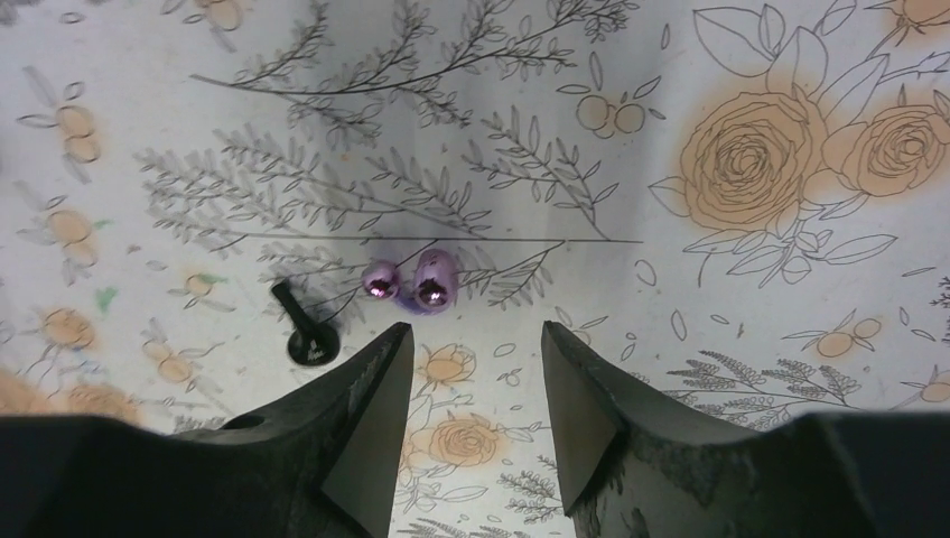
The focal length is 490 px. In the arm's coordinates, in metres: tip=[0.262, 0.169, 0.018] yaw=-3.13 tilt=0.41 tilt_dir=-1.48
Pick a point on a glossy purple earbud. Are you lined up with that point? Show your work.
Glossy purple earbud: pixel (437, 279)
Where the gripper would land: (479, 305)
Gap right in the picture ~ -0.012 m
Gap up in the picture ~ 0.016 m
Picture right, in the arm's axes = (cos(yaw), sin(yaw)) = (cos(-3.13), sin(-3.13)) = (-1.000, -0.012)
Picture up, in the arm's axes = (-sin(yaw), cos(yaw)) = (0.012, -1.000)
Move = gap right * picture right + gap up * picture up = -0.012 * (-1.000, -0.012) + 0.016 * (0.012, -1.000) = (0.012, -0.016) m
New position = tip + move = (0.262, 0.169) + (0.012, -0.016) = (0.274, 0.153) m
Distance to move = sqrt(0.012**2 + (-0.016)**2) = 0.02000 m
Lined up (within 0.02 m)? 0.02000 >= 0.02, so no
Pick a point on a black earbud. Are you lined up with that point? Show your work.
Black earbud: pixel (315, 339)
Where the gripper would land: (479, 305)
Gap right in the picture ~ -0.054 m
Gap up in the picture ~ -0.007 m
Picture right, in the arm's axes = (cos(yaw), sin(yaw)) = (cos(-3.13), sin(-3.13)) = (-1.000, -0.012)
Picture up, in the arm's axes = (-sin(yaw), cos(yaw)) = (0.012, -1.000)
Move = gap right * picture right + gap up * picture up = -0.054 * (-1.000, -0.012) + (-0.007) * (0.012, -1.000) = (0.054, 0.008) m
New position = tip + move = (0.262, 0.169) + (0.054, 0.008) = (0.316, 0.177) m
Distance to move = sqrt(0.054**2 + 0.008**2) = 0.055 m
Lined up (within 0.02 m)? 0.055 >= 0.02, so no
